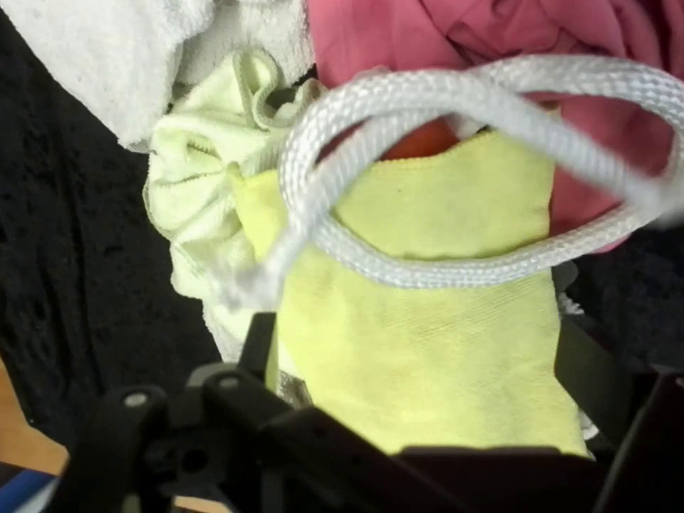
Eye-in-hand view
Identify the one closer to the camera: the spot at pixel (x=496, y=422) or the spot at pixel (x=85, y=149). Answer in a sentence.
Looking at the spot at pixel (x=496, y=422) and the spot at pixel (x=85, y=149), what sits nearer the lens is the spot at pixel (x=496, y=422).
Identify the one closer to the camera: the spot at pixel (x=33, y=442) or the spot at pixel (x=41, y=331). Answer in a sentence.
Looking at the spot at pixel (x=33, y=442) and the spot at pixel (x=41, y=331), what sits nearer the lens is the spot at pixel (x=41, y=331).
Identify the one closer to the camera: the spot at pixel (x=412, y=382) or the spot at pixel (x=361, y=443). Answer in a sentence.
Looking at the spot at pixel (x=412, y=382) and the spot at pixel (x=361, y=443), what sits nearer the lens is the spot at pixel (x=361, y=443).
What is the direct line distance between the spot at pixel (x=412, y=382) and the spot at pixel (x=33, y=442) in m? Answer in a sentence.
The distance of the spot at pixel (x=412, y=382) from the spot at pixel (x=33, y=442) is about 0.484 meters.
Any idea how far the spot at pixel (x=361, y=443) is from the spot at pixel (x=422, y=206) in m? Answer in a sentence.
The spot at pixel (x=422, y=206) lies at a distance from the spot at pixel (x=361, y=443) of about 0.145 meters.
